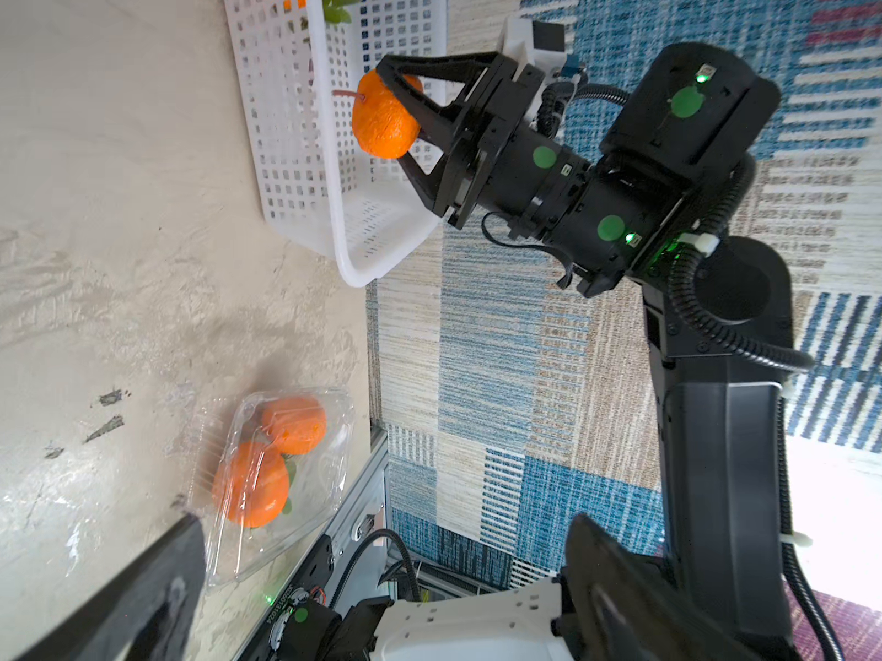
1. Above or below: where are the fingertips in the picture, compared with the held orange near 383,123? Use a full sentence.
In the picture, the fingertips are below the held orange near 383,123.
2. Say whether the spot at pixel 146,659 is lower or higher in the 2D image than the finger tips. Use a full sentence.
The spot at pixel 146,659 is lower in the 2D image.
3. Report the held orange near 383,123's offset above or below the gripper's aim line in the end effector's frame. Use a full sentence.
In gripper coordinates, the vertical correction needed to align with the held orange near 383,123 is 0.087 metres up.
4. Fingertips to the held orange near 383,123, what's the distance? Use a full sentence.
The gap between the jaw tips and the held orange near 383,123 is about 0.265 metres.
